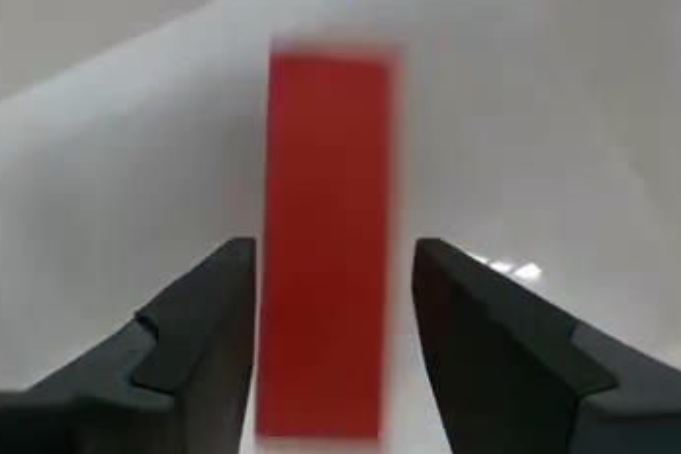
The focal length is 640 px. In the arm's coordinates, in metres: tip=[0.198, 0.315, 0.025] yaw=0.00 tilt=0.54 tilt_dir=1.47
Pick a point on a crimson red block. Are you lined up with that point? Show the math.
Crimson red block: at (329, 243)
Where the gripper would land: (346, 271)
Offset right in the image ≈ -0.004 m
Offset up in the image ≈ 0.005 m
Image right, in the arm's axes = (cos(yaw), sin(yaw)) = (cos(0.00), sin(0.00)) = (1.000, 0.000)
Image up, in the arm's axes = (-sin(yaw), cos(yaw)) = (0.000, 1.000)
Move = offset right * image right + offset up * image up = -0.004 * (1.000, 0.000) + 0.005 * (0.000, 1.000) = (-0.004, 0.005) m
Goal = tip + move = (0.198, 0.315) + (-0.004, 0.005) = (0.194, 0.320) m
Distance to move = sqrt((-0.004)^2 + 0.005^2) = 0.006 m
Lined up (within 0.02 m)? 0.006 < 0.02, so yes
